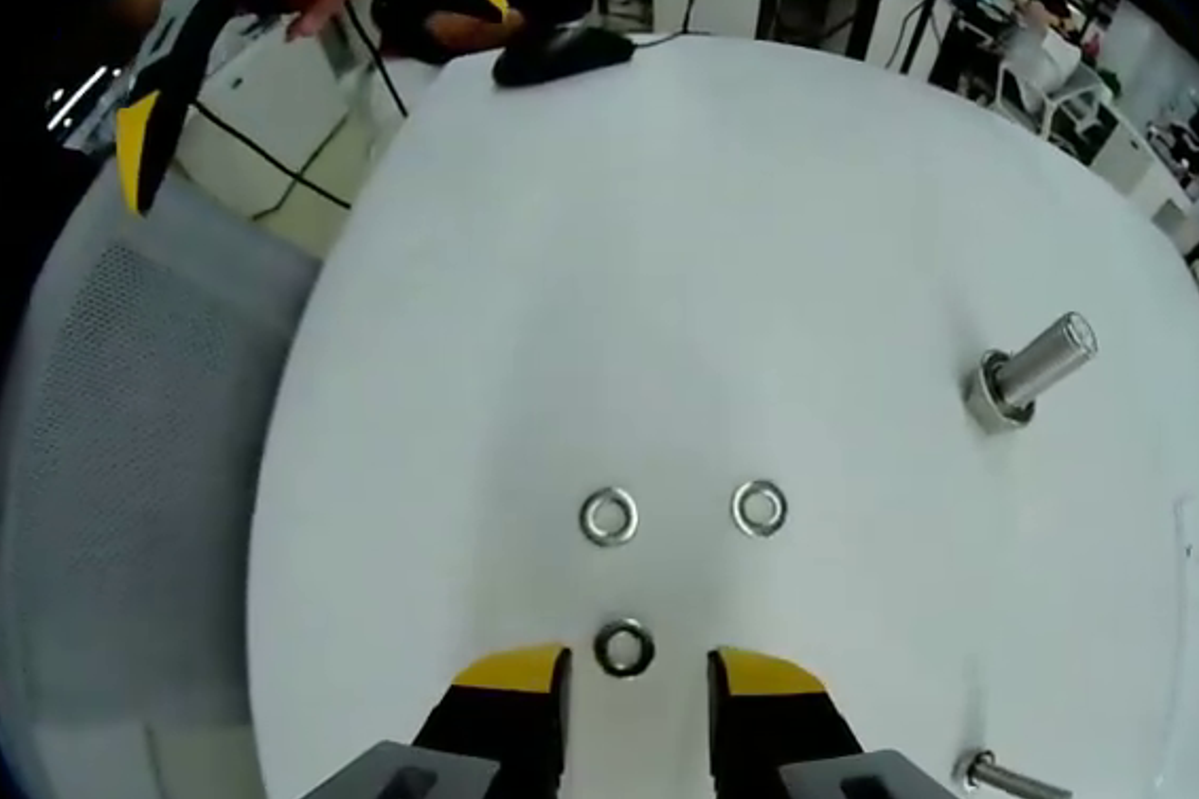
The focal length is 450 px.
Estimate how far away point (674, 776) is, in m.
0.116
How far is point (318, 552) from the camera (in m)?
0.143
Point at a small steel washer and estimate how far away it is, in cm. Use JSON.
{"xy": [757, 488], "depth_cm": 14.3}
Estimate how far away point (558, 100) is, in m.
0.225
